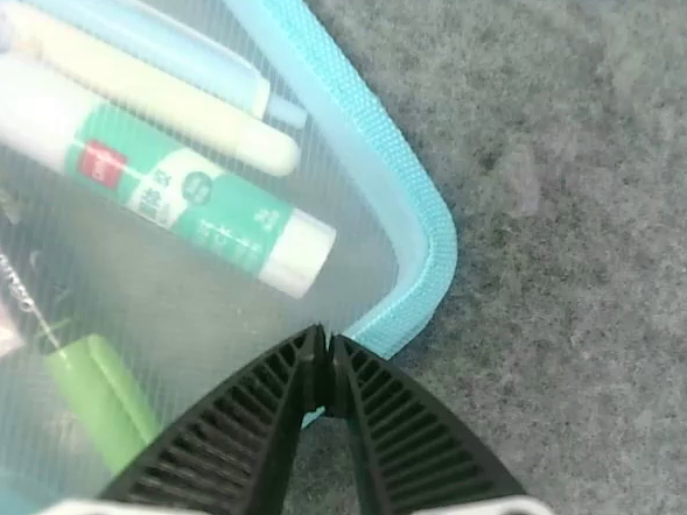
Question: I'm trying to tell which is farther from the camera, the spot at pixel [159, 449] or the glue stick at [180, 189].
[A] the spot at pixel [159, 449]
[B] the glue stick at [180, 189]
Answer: B

